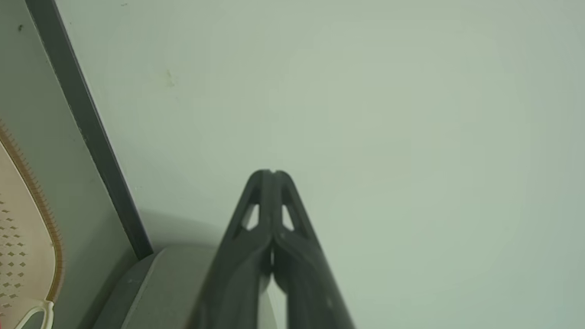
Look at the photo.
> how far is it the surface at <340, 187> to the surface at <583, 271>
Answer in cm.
Around 48.4 cm, point to point.
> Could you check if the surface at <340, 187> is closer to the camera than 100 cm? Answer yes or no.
Yes
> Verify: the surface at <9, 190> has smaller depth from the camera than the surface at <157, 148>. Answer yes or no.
Yes
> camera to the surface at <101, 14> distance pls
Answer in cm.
Depth: 57.4 cm.
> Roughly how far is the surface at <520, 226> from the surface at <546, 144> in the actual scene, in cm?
I get 16.3 cm.
